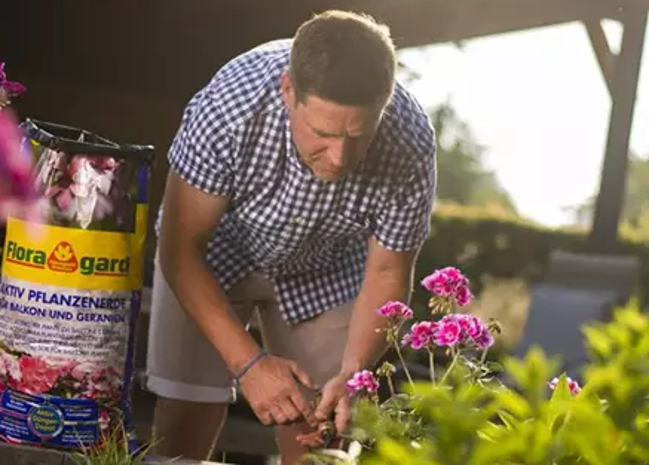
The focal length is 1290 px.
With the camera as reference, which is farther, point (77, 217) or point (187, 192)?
point (187, 192)

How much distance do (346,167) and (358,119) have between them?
0.52 feet

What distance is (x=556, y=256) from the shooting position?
886 centimetres

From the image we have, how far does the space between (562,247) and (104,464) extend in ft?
31.9

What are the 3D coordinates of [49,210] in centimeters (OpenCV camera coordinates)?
(-56, -5, 266)

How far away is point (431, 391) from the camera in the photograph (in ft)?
6.26

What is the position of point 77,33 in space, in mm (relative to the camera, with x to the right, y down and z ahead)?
(-2266, -1830, 11995)

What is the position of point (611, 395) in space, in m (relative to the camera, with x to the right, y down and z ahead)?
(0.41, 0.24, 1.84)

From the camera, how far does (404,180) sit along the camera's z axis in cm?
357

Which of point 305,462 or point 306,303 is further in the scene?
point 306,303

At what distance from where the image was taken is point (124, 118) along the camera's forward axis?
13.0 m

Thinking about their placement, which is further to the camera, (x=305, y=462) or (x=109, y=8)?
(x=109, y=8)

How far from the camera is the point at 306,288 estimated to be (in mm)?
3982

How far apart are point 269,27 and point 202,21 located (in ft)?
2.15

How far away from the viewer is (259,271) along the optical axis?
13.0 ft

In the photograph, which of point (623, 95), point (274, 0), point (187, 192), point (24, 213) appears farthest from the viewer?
point (274, 0)

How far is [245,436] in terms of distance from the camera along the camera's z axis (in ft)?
19.4

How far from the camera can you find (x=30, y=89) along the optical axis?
1257 centimetres

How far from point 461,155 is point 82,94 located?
66879 mm

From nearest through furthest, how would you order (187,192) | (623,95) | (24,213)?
(24,213)
(187,192)
(623,95)

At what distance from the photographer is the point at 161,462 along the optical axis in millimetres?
2732

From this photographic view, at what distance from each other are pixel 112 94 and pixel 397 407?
10448mm

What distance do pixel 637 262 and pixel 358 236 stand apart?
5085mm
